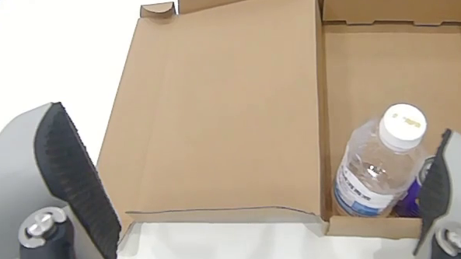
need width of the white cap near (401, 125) 3 centimeters
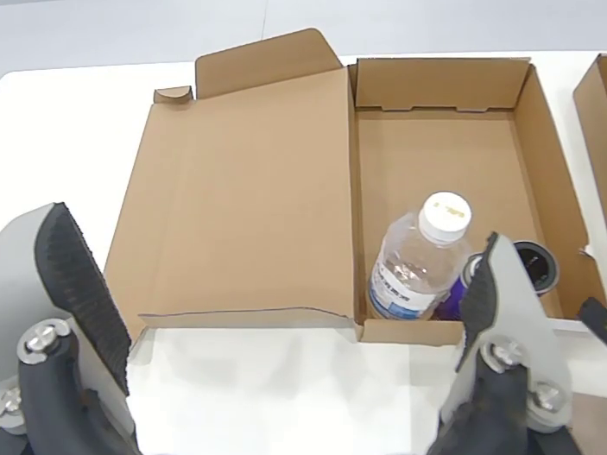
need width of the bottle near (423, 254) 6 centimeters
